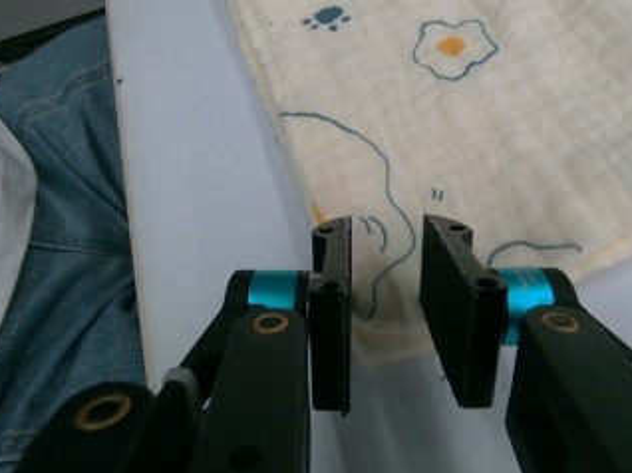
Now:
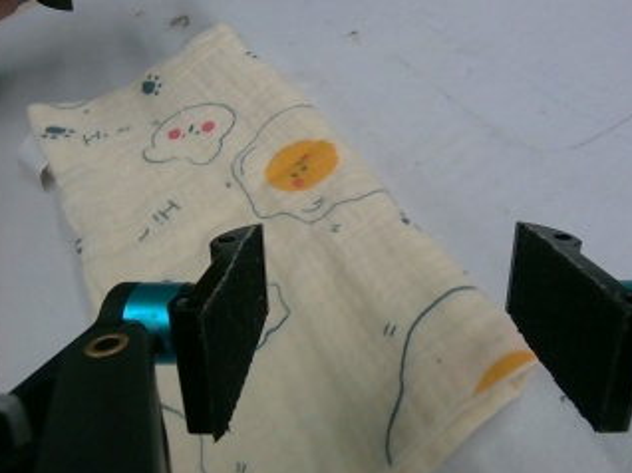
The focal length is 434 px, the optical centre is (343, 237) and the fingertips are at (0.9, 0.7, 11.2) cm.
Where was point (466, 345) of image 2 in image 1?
out of view
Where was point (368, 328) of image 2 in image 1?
[613, 68]
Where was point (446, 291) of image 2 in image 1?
out of view
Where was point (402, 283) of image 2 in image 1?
out of view
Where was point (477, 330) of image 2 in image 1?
out of view
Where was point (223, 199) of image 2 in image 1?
out of view
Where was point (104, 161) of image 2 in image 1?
out of view
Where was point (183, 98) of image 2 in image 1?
out of view
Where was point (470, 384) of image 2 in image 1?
out of view
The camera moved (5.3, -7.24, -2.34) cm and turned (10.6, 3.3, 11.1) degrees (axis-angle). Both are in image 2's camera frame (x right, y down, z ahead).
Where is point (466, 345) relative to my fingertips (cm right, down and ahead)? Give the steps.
Match in image 1: out of view, so can't triangulate
Depth by eye ≈ 14.0 cm
Right of the camera = (x - centre x) * depth / focal length = (466 - 343) * 14.0 / 434 = 4.0 cm
Down from the camera = (y - centre y) * depth / focal length = (345 - 237) * 14.0 / 434 = 3.5 cm
Offset = (right, down, depth) - fingertips = (4.0, 3.5, 14.0) - (0.9, 0.7, 11.2) = (3.1, 2.8, 2.8) cm
If I closed now, would that point be between the fingertips? no
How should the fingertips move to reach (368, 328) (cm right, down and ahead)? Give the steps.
Match in image 1: (613, 68)
Lens distortion: small
Without the rotation = (613, 68) rotated by (-10.6, -3.3, -11.1) degrees = (538, 117)
Shift in y = 117 - 328 = -211 px
Pixels from centre = 117 - 237 = -120 px
Depth = (focal length * move down - pixels from centre * move ahead) / shift = (434 * (-7.24) - (-120) * (-2.34)) / (-211) = (-3142.16 - 280.8) / (-211) = -3422.96 / (-211) = 16.2 cm
Right of the camera = (x - centre x) * depth / focal length = (368 - 343) * 16.2 / 434 = 0.9 cm
Down from the camera = (y - centre y) * depth / focal length = (328 - 237) * 16.2 / 434 = 3.4 cm
Offset = (right, down, depth) - fingertips = (0.9, 3.4, 16.2) - (0.9, 0.7, 11.2) = (0.0, 2.7, 5.0) cm
If I closed now, would that point be between the fingertips? no
